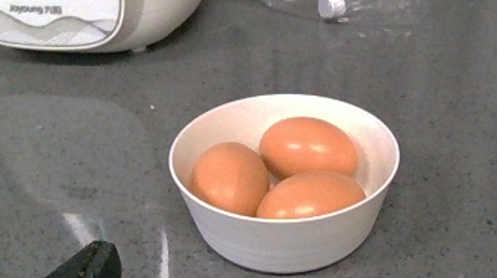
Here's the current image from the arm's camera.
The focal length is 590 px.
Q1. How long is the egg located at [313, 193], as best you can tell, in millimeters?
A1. ~50 mm

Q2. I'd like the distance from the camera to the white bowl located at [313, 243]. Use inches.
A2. ~10.9 in

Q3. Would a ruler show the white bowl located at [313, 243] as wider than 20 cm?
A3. no

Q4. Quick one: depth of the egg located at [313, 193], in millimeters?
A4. ~279 mm

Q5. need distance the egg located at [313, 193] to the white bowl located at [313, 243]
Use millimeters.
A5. ~23 mm

